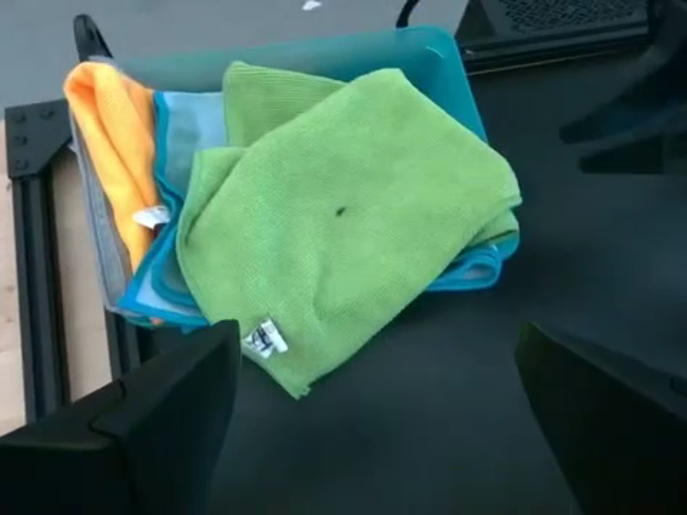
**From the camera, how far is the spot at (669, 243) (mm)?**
about 387 millimetres

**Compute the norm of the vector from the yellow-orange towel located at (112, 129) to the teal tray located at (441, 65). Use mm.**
about 235 millimetres

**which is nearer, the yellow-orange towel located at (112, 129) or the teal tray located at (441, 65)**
the yellow-orange towel

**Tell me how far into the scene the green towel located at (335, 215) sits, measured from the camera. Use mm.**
about 284 millimetres

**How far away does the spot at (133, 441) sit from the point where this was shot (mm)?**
about 61 millimetres

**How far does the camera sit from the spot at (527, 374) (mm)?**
about 102 millimetres

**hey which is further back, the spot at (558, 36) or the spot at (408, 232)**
the spot at (558, 36)

